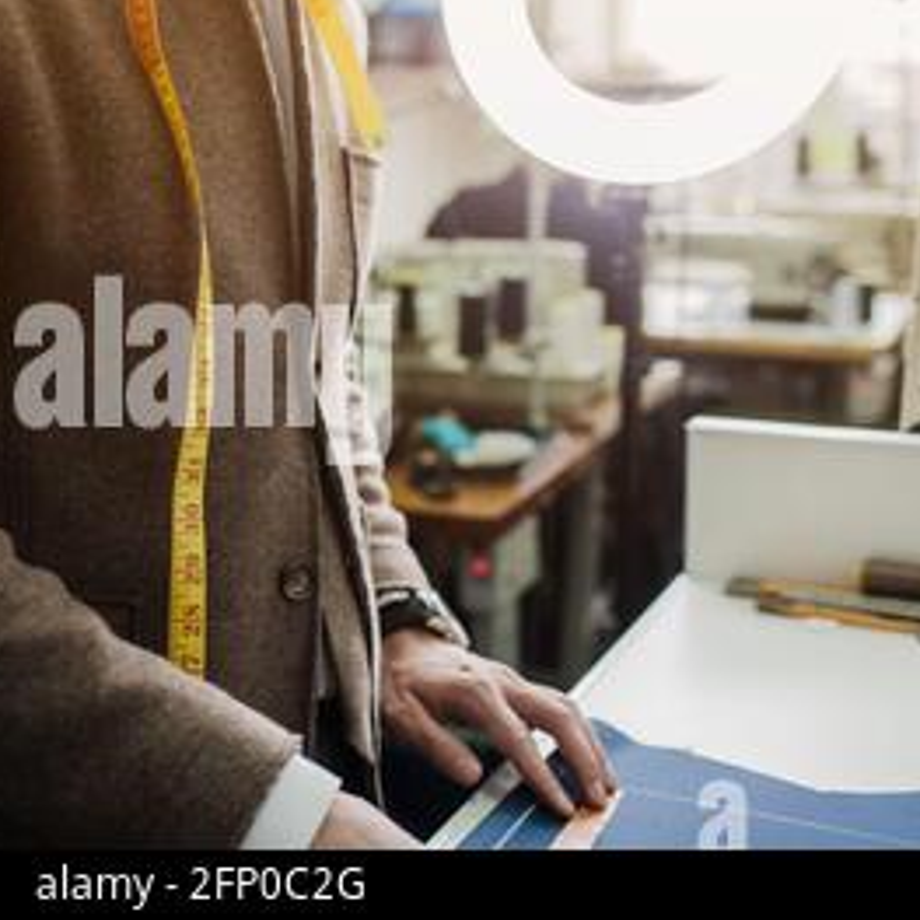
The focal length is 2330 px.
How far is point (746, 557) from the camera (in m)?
2.875
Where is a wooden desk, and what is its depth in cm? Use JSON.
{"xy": [515, 508], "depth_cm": 399.0}
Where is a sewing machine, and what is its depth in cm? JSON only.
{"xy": [491, 330], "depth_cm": 446.9}
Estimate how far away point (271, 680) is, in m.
2.379
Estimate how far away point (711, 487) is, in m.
2.883
